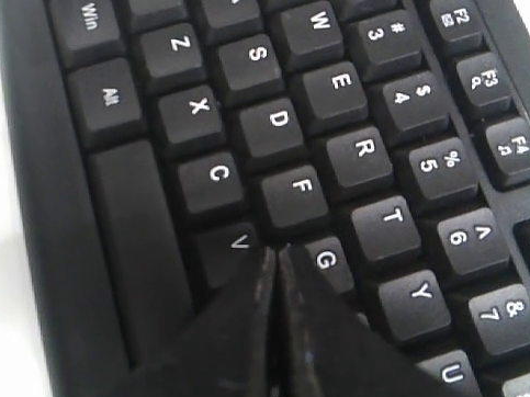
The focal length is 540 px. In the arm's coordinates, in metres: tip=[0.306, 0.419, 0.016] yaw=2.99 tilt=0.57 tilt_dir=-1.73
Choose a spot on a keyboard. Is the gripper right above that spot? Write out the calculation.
Keyboard: pixel (229, 88)
Where the gripper would land: (274, 311)
Offset right in the picture ≈ -0.013 m
Offset up in the picture ≈ 0.058 m
Picture right, in the arm's axes = (cos(yaw), sin(yaw)) = (cos(2.99), sin(2.99)) = (-0.989, 0.151)
Picture up, in the arm's axes = (-sin(yaw), cos(yaw)) = (-0.151, -0.989)
Move = offset right * picture right + offset up * picture up = -0.013 * (-0.989, 0.151) + 0.058 * (-0.151, -0.989) = (0.004, -0.059) m
Target = tip + move = (0.306, 0.419) + (0.004, -0.059) = (0.310, 0.360) m
Length of the move = sqrt(0.004^2 + (-0.059)^2) = 0.059 m
Lined up (within 0.02 m)? 0.059 >= 0.02, so no
